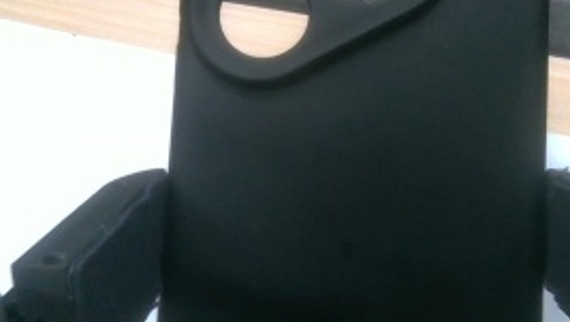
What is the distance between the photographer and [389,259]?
0.09 metres

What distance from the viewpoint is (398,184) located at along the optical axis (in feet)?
0.28

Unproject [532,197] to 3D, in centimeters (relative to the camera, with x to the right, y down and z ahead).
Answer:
(4.6, 0.7, 8.4)

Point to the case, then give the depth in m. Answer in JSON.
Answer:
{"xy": [355, 118], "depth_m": 0.086}

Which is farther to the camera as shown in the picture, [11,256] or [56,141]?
[56,141]

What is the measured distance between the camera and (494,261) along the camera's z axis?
0.275 ft

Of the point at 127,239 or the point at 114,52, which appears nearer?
the point at 127,239

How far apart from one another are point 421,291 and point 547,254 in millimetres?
26

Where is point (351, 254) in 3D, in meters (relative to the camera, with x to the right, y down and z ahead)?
(0.012, 0.018, 0.086)

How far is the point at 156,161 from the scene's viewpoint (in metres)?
0.31

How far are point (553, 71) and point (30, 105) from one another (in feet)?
1.28

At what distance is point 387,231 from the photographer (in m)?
0.09

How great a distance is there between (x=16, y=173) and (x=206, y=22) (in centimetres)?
28.4

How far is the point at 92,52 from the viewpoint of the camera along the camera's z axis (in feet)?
1.26

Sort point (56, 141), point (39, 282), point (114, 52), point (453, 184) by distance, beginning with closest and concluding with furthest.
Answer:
point (39, 282), point (453, 184), point (56, 141), point (114, 52)

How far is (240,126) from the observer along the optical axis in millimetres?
89

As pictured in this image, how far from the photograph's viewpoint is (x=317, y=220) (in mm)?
87

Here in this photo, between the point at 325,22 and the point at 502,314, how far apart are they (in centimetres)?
6.3
